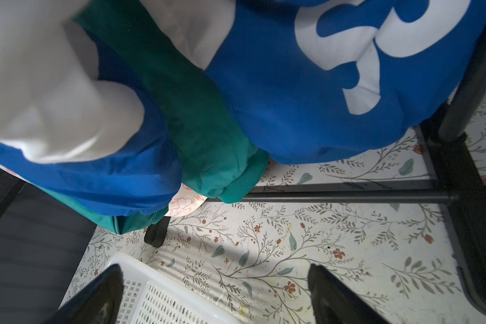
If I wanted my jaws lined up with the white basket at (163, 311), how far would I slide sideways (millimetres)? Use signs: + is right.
-117
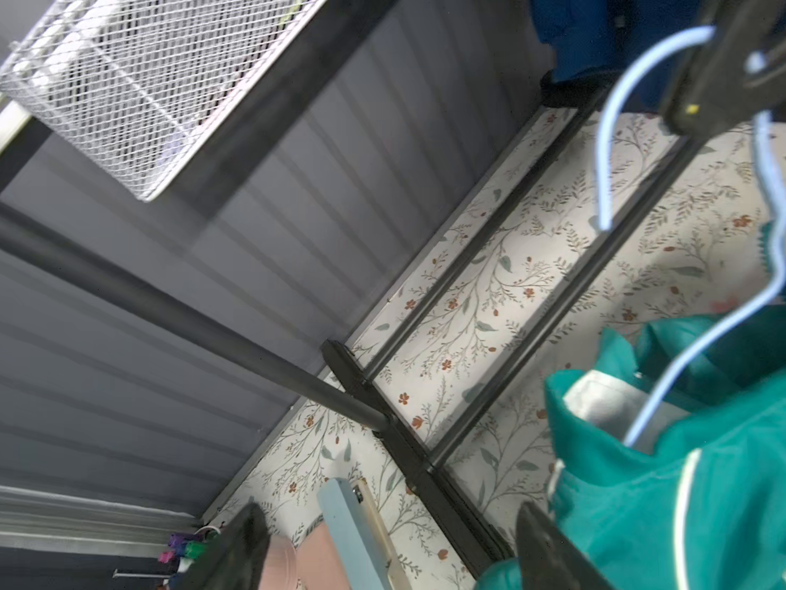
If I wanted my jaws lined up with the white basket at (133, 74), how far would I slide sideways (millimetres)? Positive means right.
-188
